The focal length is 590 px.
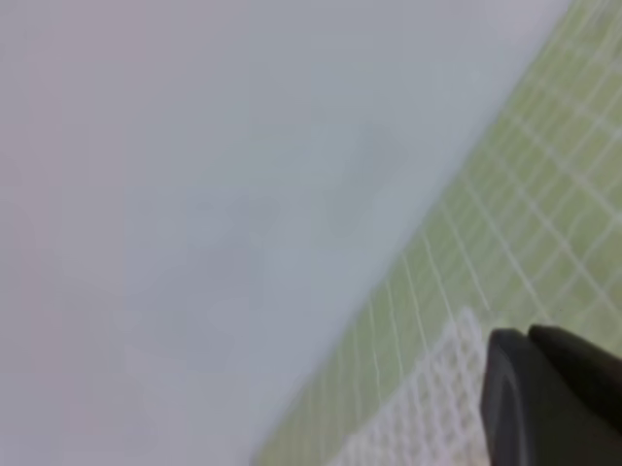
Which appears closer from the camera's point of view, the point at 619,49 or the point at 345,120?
the point at 619,49

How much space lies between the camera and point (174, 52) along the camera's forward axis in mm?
692

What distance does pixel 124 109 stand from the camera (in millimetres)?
722

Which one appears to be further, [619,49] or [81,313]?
[81,313]

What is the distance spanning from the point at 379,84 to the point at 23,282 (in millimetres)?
560

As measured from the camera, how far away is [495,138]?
0.722 meters

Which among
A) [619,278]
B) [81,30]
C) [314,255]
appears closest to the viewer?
[619,278]

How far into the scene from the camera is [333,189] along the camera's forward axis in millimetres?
788

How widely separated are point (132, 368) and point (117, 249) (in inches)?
8.57

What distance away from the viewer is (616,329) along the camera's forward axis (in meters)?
0.396

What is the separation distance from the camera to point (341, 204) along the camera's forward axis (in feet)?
2.620

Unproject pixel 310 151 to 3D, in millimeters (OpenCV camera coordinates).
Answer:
(13, -126, 760)

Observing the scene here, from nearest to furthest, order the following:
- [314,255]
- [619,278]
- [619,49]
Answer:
1. [619,278]
2. [619,49]
3. [314,255]

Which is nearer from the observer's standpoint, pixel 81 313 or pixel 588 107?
pixel 588 107

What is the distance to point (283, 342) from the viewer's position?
3.005 feet

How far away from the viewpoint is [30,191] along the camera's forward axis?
2.523 feet

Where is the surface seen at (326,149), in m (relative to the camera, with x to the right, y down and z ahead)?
(0.033, -0.128, 0.759)

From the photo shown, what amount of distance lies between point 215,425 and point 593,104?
747 mm

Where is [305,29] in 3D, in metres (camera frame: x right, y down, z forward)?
(0.006, -0.255, 0.688)

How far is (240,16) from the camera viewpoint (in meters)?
0.677

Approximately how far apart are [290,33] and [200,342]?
0.475 meters

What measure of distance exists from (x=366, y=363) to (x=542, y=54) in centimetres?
43.1

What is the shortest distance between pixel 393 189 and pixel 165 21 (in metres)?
0.348
